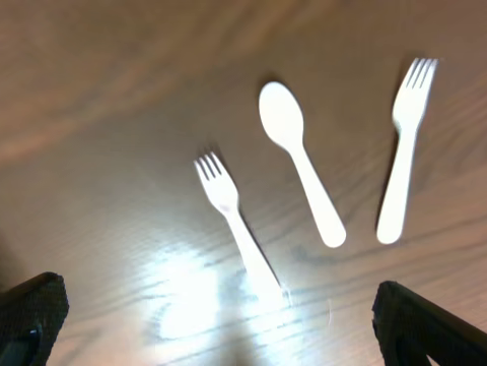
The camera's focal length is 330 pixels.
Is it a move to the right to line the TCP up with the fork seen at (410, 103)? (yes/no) Yes
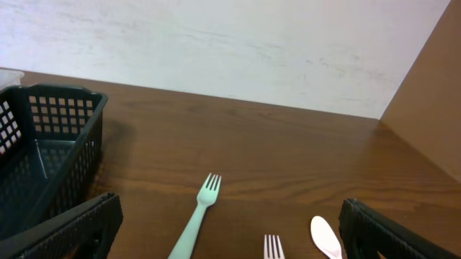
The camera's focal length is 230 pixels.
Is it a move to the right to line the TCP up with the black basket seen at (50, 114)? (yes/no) No
